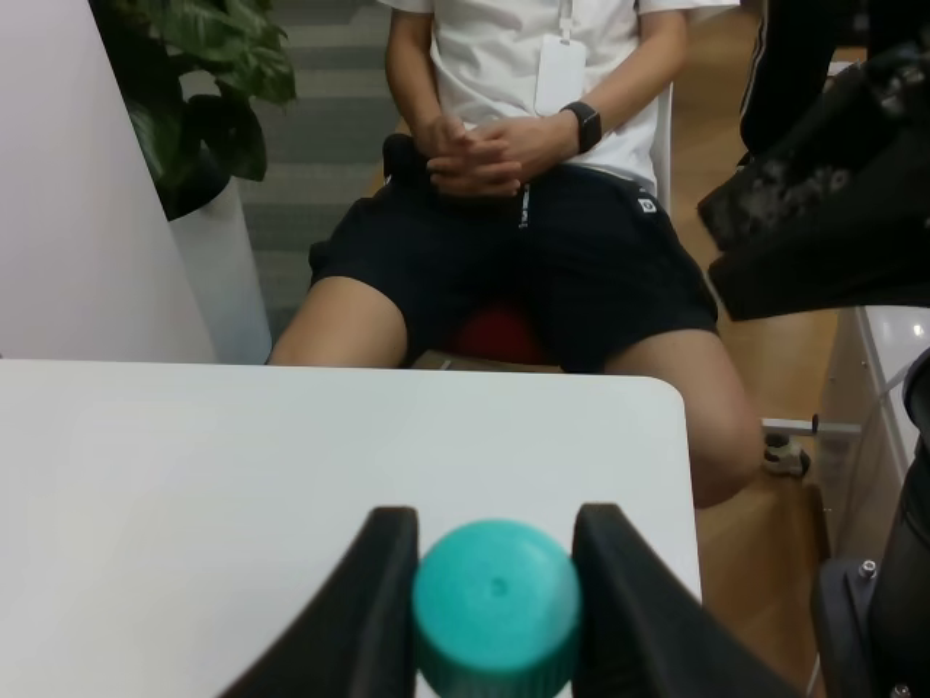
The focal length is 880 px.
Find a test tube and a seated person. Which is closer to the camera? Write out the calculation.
Test tube: at (494, 605), depth ≈ 10.4 cm
Seated person: at (523, 218), depth ≈ 109.4 cm
Comparison: 10.4 < 109.4
Closer: test tube
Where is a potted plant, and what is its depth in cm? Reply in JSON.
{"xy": [191, 102], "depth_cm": 144.5}
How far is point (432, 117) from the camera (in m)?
1.174
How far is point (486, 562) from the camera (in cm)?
10.8
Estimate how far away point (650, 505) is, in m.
0.534
